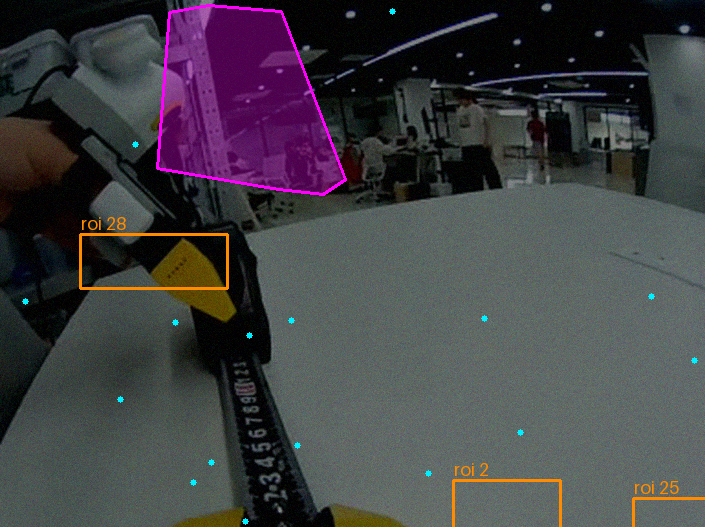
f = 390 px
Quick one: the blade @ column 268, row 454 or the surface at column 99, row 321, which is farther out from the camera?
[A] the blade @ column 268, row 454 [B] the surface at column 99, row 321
B
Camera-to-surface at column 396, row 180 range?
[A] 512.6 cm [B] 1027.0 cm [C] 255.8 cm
A
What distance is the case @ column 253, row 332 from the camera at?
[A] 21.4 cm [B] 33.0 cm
A
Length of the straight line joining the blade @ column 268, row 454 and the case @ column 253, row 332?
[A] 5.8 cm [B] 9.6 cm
B
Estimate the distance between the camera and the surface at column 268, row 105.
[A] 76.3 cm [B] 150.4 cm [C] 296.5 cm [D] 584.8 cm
D
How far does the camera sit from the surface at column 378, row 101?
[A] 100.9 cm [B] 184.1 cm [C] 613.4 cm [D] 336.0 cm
C
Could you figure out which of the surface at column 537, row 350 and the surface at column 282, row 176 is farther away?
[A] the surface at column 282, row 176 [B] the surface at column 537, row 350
A
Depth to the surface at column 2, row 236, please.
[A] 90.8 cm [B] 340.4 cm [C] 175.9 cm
A
